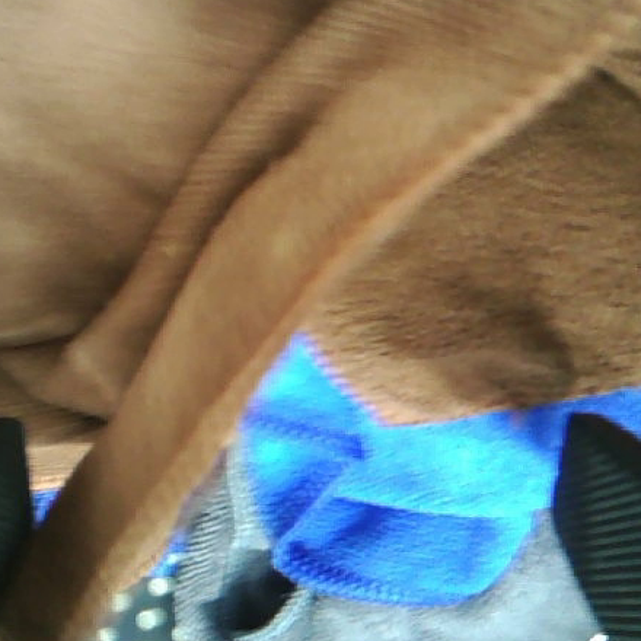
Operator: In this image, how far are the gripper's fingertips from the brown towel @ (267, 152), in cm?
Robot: About 5.3 centimetres.
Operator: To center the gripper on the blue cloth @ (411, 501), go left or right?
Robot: Right, judging by the image.
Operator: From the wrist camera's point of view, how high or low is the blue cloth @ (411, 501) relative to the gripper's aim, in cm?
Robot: 2.6 centimetres down in the tool frame.
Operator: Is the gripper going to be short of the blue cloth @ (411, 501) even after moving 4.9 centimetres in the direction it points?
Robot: no
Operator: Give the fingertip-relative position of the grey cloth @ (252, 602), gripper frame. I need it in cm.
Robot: The fingertips need to go 0.9 centimetres to the left, 7.0 centimetres down and 4.1 centimetres forward.
